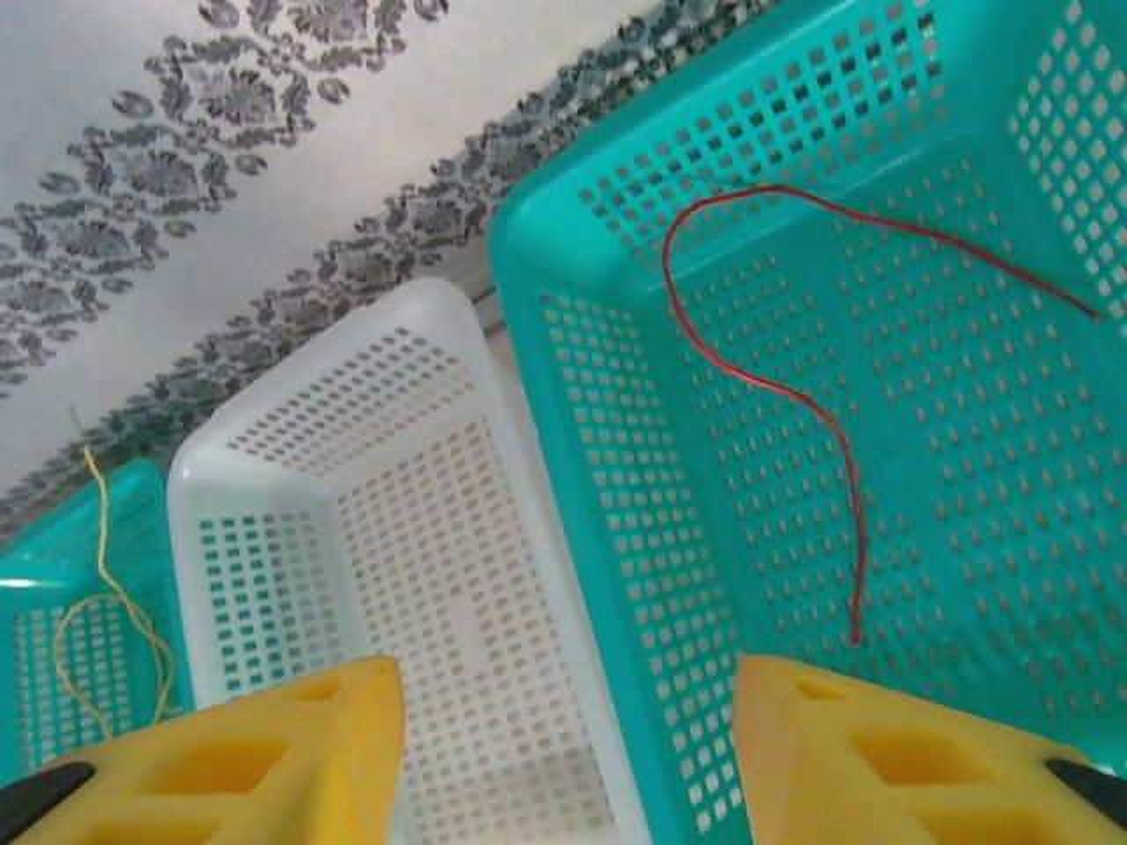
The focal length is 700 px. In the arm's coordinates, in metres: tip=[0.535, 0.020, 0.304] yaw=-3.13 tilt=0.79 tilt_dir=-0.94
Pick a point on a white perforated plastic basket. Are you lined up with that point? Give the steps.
White perforated plastic basket: at (361, 506)
Where the gripper would land if lowered vertically: (861, 585)
Error right in the image ~ -0.329 m
Error up in the image ~ 0.050 m
Image right, in the arm's axes = (cos(yaw), sin(yaw)) = (cos(-3.13), sin(-3.13)) = (-1.000, -0.012)
Image up, in the arm's axes = (-sin(yaw), cos(yaw)) = (0.012, -1.000)
Move = error right * image right + error up * image up = -0.329 * (-1.000, -0.012) + 0.050 * (0.012, -1.000) = (0.330, -0.046) m
New position = tip + move = (0.535, 0.020) + (0.330, -0.046) = (0.865, -0.026) m
Distance to move = sqrt(0.330**2 + (-0.046)**2) = 0.333 m
Lined up (within 0.02 m)? 0.333 >= 0.02, so no
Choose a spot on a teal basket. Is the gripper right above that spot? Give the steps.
Teal basket: at (964, 118)
Where the gripper would land if lowered vertically: (861, 585)
Error right in the image ~ 0.065 m
Error up in the image ~ 0.217 m
Image right, in the arm's axes = (cos(yaw), sin(yaw)) = (cos(-3.13), sin(-3.13)) = (-1.000, -0.012)
Image up, in the arm's axes = (-sin(yaw), cos(yaw)) = (0.012, -1.000)
Move = error right * image right + error up * image up = 0.065 * (-1.000, -0.012) + 0.217 * (0.012, -1.000) = (-0.062, -0.218) m
New position = tip + move = (0.535, 0.020) + (-0.062, -0.218) = (0.473, -0.198) m
Distance to move = sqrt((-0.062)**2 + (-0.218)**2) = 0.227 m
Lined up (within 0.02 m)? 0.227 >= 0.02, so no
